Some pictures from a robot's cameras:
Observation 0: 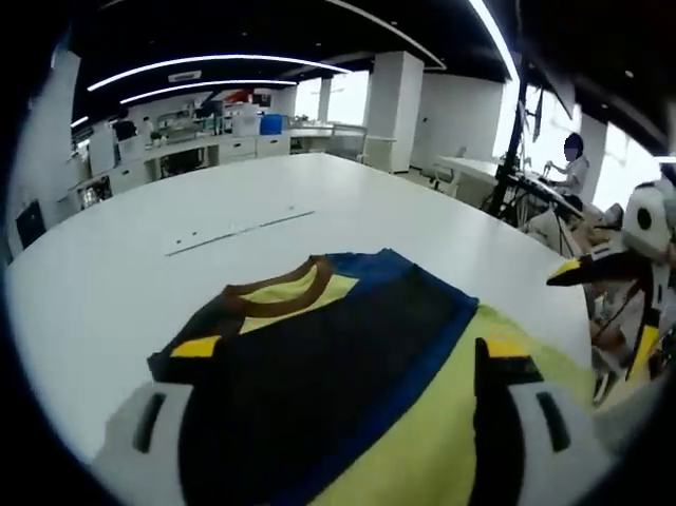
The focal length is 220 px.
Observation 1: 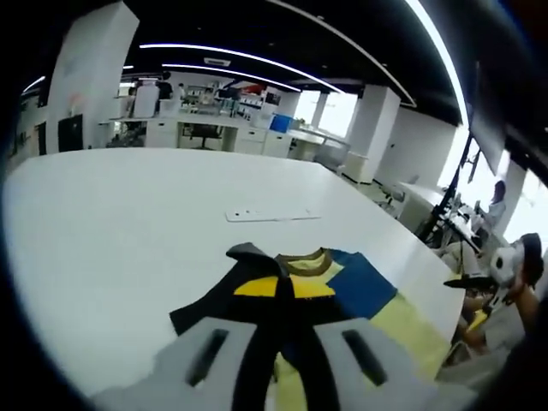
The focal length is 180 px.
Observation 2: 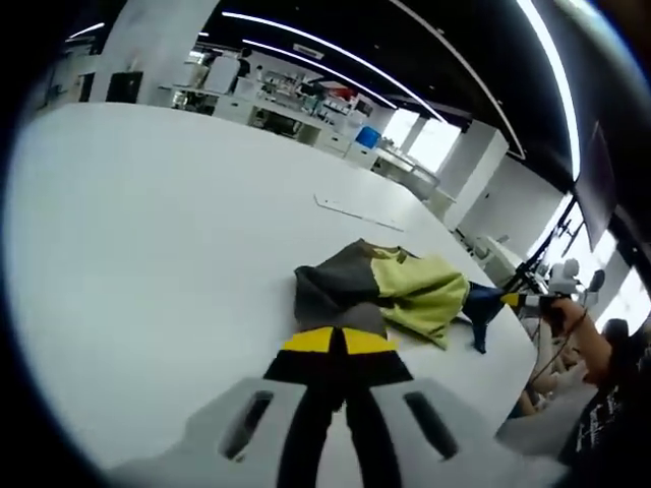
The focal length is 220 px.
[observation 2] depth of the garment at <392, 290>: 29.7 cm
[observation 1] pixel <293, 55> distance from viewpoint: 366.0 cm
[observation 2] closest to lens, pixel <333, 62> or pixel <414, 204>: pixel <414, 204>
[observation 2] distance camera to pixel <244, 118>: 180.2 cm
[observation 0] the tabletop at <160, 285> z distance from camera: 21.1 cm
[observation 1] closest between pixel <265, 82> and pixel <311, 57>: pixel <311, 57>
